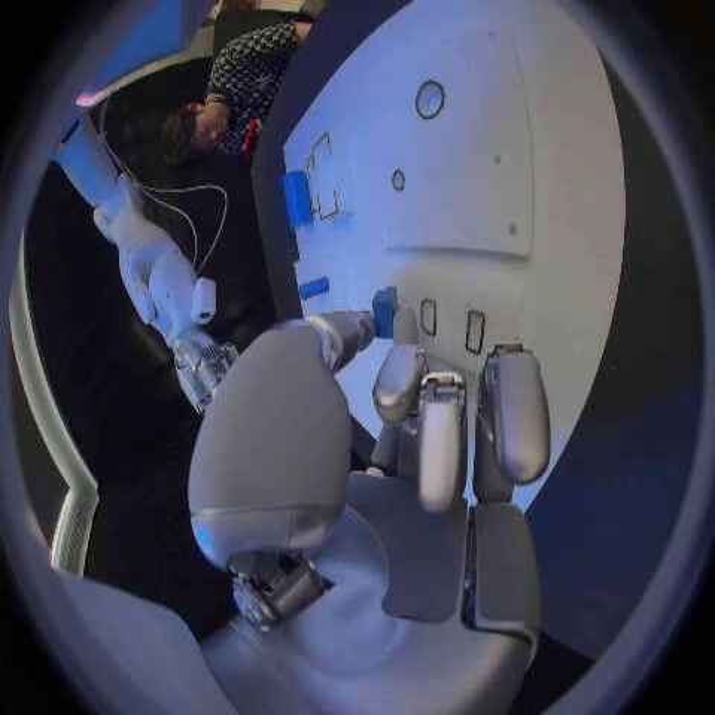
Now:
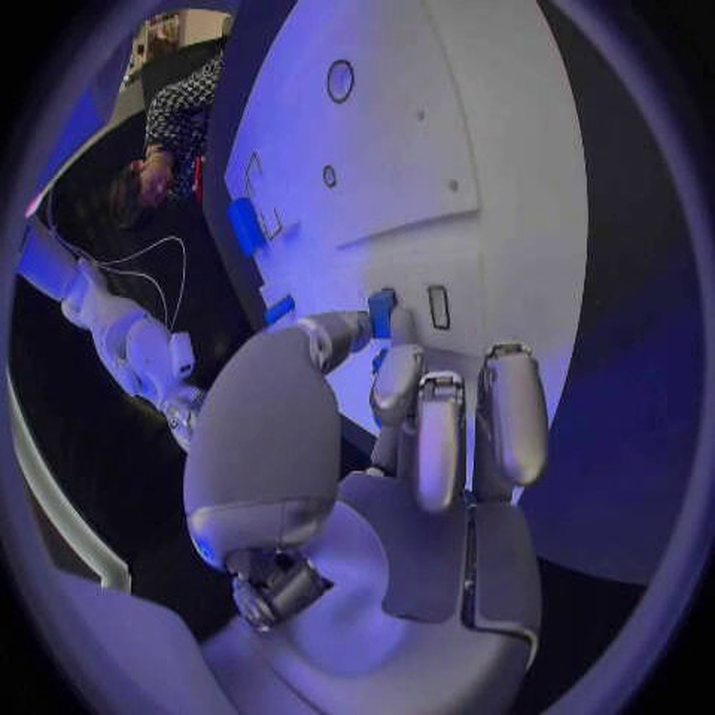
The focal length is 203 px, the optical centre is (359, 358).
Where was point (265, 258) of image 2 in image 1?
[308, 235]
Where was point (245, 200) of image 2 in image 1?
[301, 174]
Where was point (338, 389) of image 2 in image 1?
[348, 389]
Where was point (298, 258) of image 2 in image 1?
[344, 246]
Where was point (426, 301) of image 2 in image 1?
[465, 323]
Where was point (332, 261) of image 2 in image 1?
[380, 259]
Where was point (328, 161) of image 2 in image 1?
[400, 167]
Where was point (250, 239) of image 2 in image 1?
[299, 212]
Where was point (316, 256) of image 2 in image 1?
[364, 250]
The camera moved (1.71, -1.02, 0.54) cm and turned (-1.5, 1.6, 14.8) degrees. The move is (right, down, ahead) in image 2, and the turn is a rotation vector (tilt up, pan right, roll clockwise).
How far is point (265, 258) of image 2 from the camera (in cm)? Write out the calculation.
In image 1: (308, 235)
Lens distortion: too large to triangulate
Depth by eye ≈ 26.0 cm
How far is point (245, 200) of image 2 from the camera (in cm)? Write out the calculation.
In image 1: (301, 174)
Lens distortion: too large to triangulate
Depth by eye ≈ 20.1 cm
